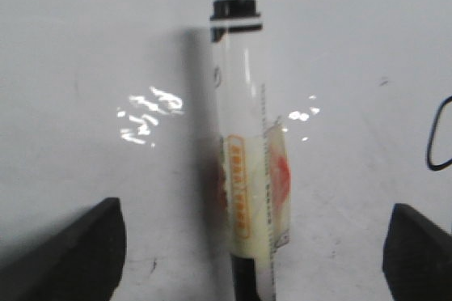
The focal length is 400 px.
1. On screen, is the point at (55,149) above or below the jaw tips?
above
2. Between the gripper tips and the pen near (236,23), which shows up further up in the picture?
the pen near (236,23)
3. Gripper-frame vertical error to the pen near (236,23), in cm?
up: 5.7 centimeters
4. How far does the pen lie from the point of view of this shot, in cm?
11.2 centimeters
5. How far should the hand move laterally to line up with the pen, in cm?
left: 0.6 centimeters
